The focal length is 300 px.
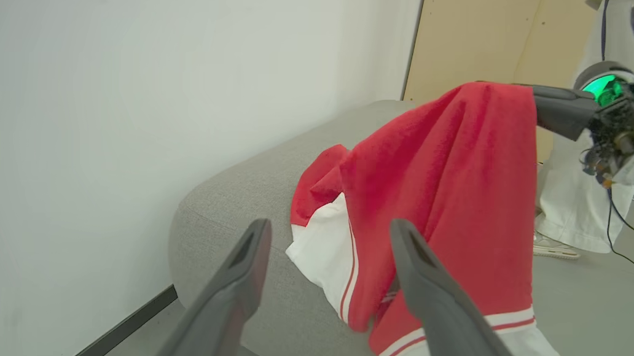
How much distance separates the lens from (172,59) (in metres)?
0.532

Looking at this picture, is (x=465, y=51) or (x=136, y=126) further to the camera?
(x=465, y=51)

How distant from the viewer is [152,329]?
644mm

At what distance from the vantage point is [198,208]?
48.4cm

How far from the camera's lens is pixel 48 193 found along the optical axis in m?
0.436

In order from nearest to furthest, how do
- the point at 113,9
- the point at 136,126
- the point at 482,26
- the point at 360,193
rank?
the point at 360,193, the point at 113,9, the point at 136,126, the point at 482,26

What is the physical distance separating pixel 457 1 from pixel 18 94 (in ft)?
4.905

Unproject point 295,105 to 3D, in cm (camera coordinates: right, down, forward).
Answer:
(-5.9, -20.7, 87.3)

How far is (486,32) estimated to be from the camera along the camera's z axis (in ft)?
4.152

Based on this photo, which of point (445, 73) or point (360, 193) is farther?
point (445, 73)

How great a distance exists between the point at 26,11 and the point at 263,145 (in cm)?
51.6

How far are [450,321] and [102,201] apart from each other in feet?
1.911

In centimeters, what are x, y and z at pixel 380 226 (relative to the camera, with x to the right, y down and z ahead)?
(6.4, 4.9, 29.7)

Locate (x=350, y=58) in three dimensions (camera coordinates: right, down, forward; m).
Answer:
(0.117, -0.412, 1.044)

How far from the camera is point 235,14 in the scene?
0.605 metres

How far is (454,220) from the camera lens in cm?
22.5

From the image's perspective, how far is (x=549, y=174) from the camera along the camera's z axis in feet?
2.841

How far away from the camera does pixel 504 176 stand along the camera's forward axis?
21.0 cm

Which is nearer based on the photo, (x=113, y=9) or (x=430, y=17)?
(x=113, y=9)

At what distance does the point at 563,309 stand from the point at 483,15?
1176mm

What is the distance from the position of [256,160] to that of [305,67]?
369 millimetres

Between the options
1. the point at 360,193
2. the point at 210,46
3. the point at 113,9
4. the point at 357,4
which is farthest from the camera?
the point at 357,4

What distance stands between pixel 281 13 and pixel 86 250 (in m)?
0.615
